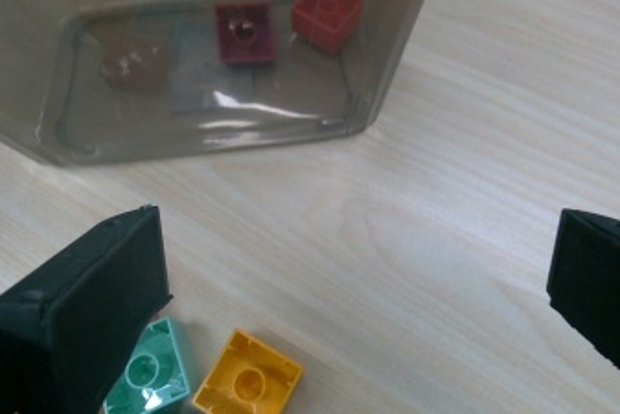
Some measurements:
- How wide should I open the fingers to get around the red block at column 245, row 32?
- Approx. 3 cm
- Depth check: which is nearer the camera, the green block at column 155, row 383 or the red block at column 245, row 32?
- The green block
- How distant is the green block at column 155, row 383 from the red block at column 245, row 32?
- Approx. 19 cm
